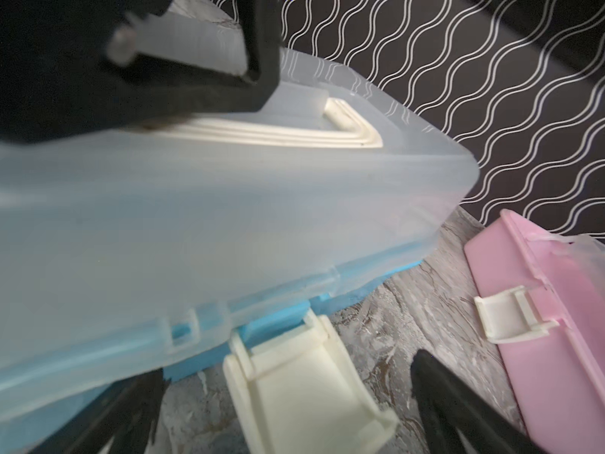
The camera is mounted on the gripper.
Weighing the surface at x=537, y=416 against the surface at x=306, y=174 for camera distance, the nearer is the surface at x=306, y=174.
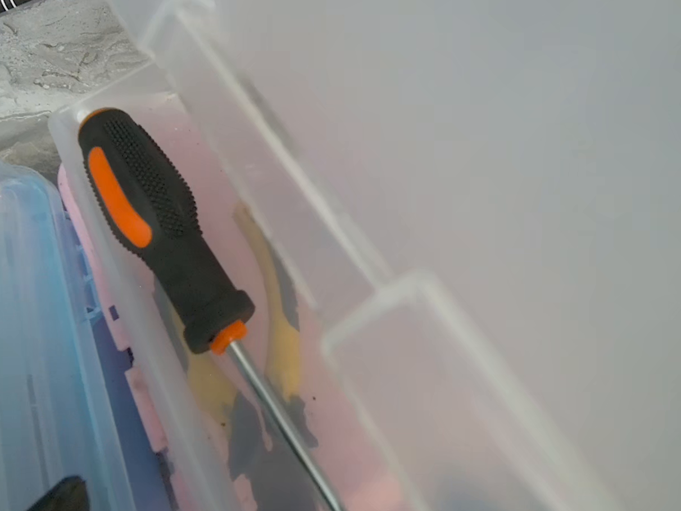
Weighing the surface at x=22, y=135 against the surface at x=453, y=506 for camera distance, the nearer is the surface at x=453, y=506.
